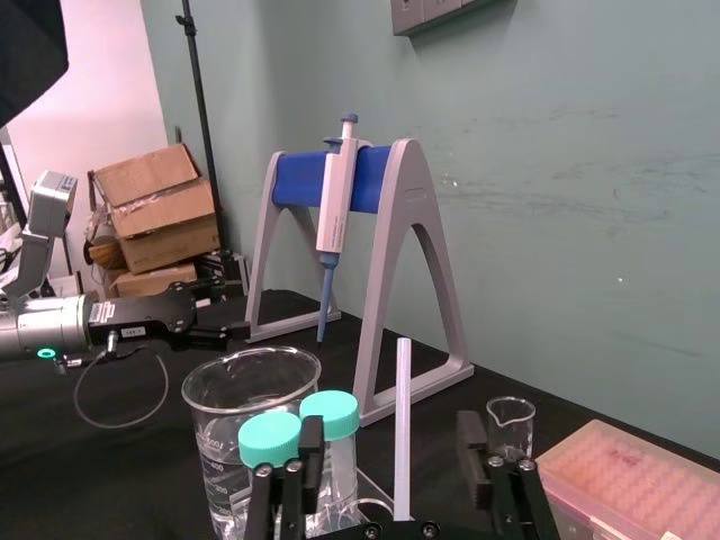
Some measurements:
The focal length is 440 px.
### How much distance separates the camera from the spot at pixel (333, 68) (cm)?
106.9cm.

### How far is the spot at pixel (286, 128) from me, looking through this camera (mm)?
1317mm.

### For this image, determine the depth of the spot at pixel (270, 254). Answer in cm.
164.8cm.

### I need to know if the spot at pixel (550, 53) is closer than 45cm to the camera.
Nope.

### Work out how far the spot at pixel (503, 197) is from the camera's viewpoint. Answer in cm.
76.9cm.

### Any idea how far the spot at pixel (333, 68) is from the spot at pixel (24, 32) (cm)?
73.7cm.

